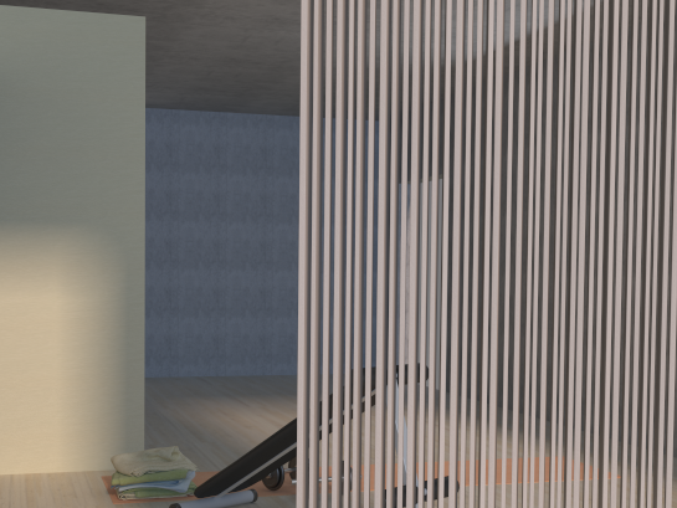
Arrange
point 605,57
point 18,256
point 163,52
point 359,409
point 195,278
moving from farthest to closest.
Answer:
point 195,278 > point 163,52 > point 18,256 > point 605,57 > point 359,409

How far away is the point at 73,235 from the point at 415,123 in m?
3.60

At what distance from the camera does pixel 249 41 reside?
26.4ft

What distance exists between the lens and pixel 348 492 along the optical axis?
282 cm

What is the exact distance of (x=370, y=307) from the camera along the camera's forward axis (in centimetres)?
283

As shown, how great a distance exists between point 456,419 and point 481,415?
72 millimetres

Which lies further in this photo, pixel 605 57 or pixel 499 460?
pixel 499 460

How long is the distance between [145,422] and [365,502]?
5422 mm

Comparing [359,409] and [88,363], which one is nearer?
[359,409]

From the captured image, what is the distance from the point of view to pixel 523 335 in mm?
8758

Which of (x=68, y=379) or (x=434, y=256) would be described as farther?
(x=68, y=379)

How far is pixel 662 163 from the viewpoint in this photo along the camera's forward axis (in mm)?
3126

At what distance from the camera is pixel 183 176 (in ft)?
37.8

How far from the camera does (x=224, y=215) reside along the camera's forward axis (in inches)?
458

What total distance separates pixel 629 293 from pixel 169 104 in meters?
8.67

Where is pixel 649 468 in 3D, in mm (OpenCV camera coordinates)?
(876, 606, 3062)

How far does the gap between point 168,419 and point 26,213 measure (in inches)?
106

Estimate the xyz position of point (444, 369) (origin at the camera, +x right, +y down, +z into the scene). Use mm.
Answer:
(278, 304, 2883)

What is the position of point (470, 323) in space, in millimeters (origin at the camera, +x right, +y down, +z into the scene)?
(1175, 621, 9785)

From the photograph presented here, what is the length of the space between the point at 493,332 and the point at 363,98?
0.70 meters

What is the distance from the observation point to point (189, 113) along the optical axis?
454 inches

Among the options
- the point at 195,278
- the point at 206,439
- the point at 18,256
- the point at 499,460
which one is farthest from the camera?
the point at 195,278

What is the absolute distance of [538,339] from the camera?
27.9ft
